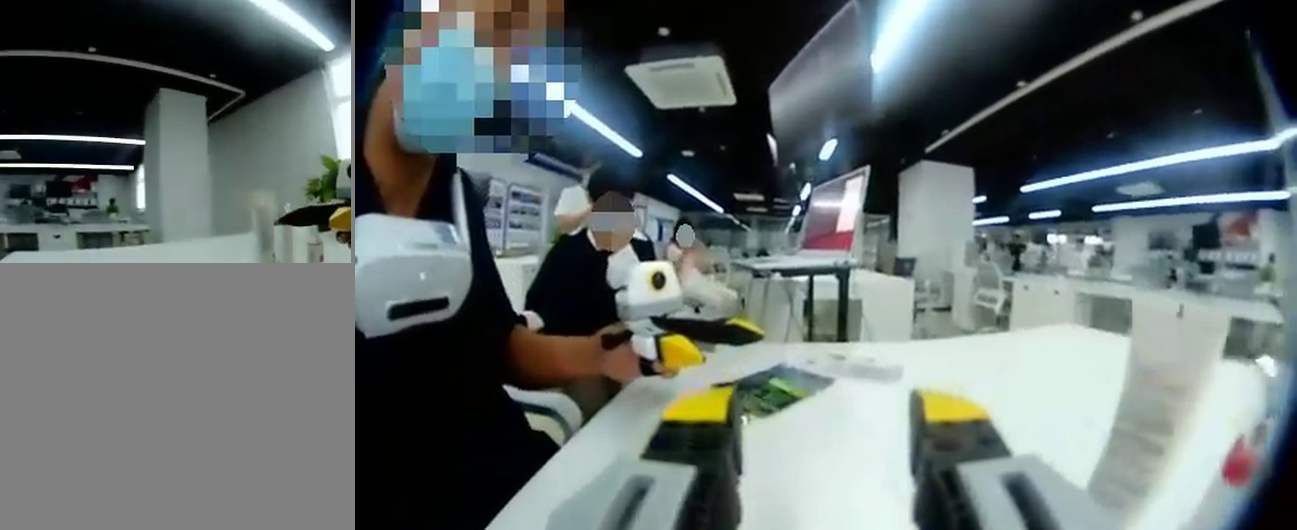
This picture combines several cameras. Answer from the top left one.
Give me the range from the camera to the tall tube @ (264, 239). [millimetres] 351 mm or so.
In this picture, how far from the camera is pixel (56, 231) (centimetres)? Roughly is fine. Close to 193 cm.
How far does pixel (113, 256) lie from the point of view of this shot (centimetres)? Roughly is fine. About 75 cm from the camera.
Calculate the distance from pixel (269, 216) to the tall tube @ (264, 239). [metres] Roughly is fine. approx 0.04 m
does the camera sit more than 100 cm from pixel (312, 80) yes
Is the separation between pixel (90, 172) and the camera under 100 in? no
